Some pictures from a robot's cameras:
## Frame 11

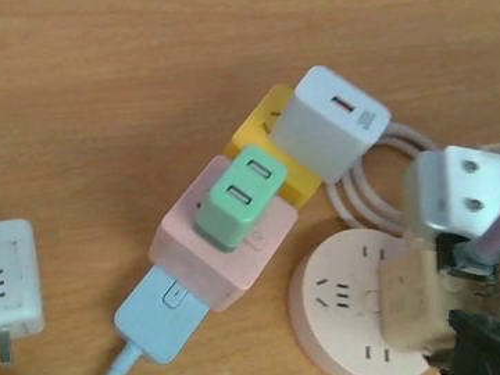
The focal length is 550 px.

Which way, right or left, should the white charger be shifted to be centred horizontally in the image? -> Left
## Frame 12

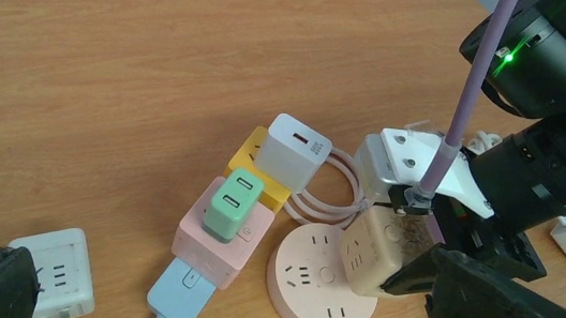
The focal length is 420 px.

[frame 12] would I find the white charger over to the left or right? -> Left
